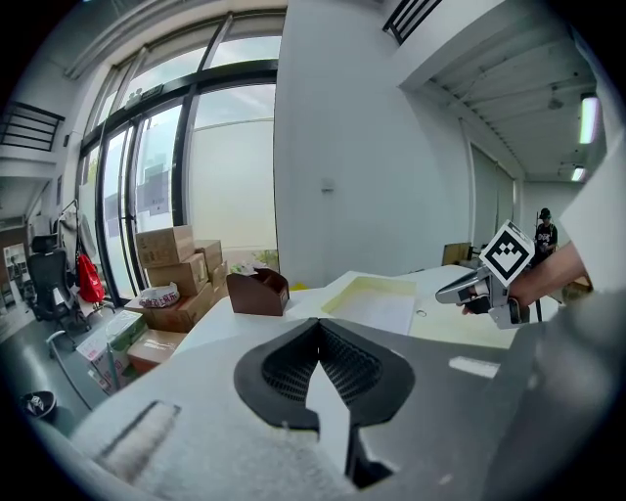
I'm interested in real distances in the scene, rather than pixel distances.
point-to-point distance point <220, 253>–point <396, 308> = 1175 mm.
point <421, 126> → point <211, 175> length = 2065 mm.
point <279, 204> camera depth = 949 mm.
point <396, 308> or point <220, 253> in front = Point <396, 308>.
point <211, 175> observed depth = 1109 mm.
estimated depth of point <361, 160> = 1003 mm.
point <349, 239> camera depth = 1097 mm.
